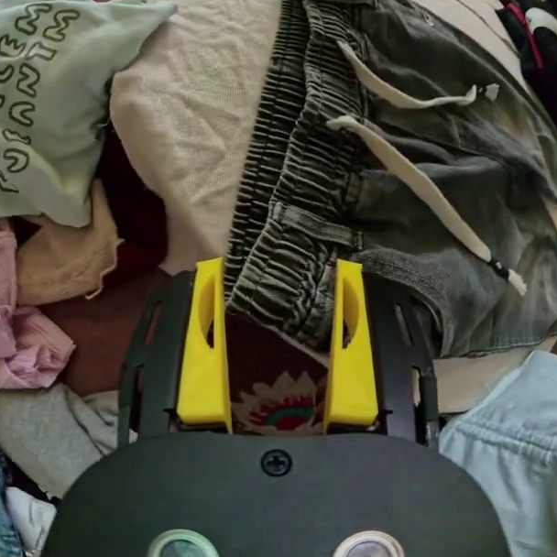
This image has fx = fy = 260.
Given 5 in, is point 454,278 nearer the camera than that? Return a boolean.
False

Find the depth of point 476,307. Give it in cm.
Somewhere near 23.6 cm.

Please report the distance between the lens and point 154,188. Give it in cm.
Roughly 22.1 cm.

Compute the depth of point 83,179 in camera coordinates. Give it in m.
0.201 m, roughly.

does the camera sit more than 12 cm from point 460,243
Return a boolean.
True

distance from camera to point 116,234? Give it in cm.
Its depth is about 22.4 cm.

